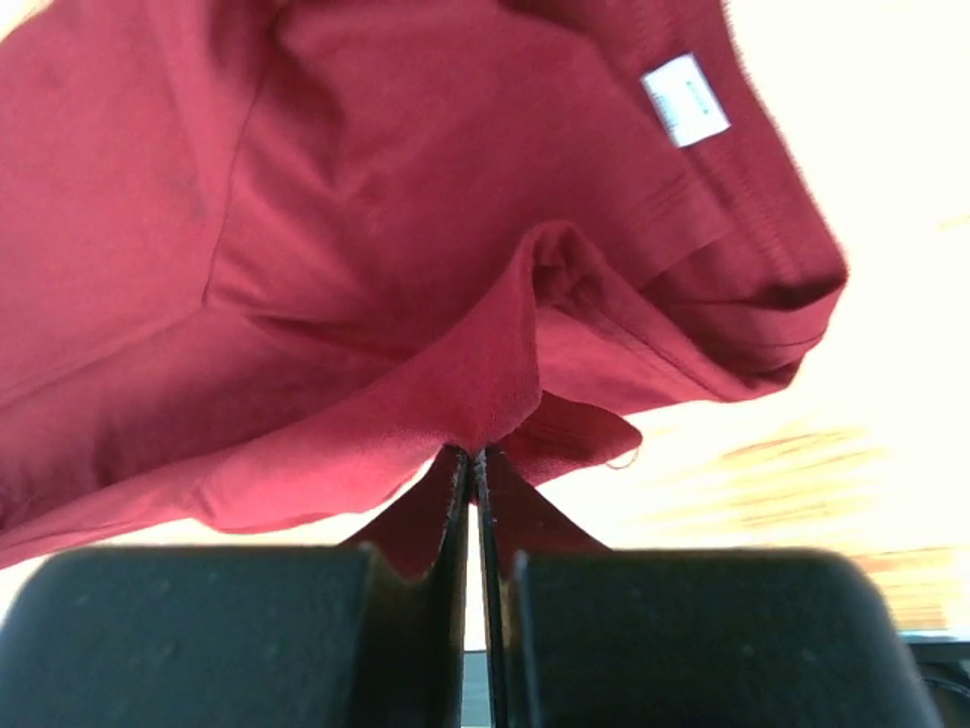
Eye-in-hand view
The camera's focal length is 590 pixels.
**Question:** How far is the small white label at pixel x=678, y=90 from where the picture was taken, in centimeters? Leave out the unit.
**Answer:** 18.8

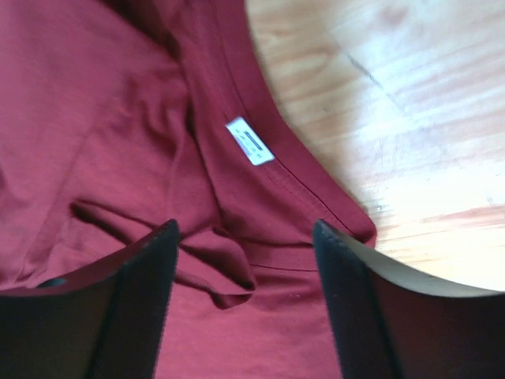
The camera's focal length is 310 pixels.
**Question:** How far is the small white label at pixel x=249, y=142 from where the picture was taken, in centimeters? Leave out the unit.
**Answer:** 15.9

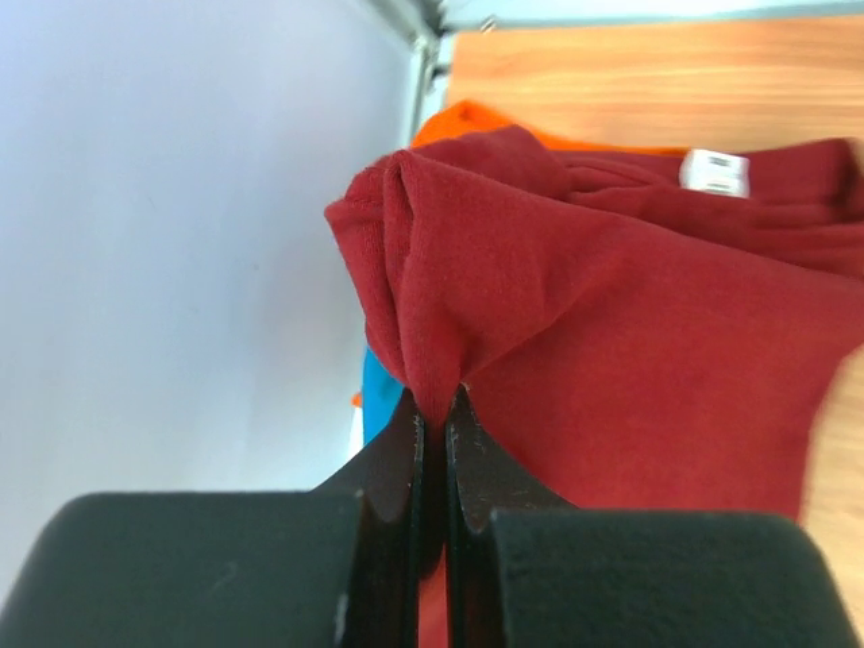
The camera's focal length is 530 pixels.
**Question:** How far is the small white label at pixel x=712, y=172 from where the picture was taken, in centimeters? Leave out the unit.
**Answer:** 26.2

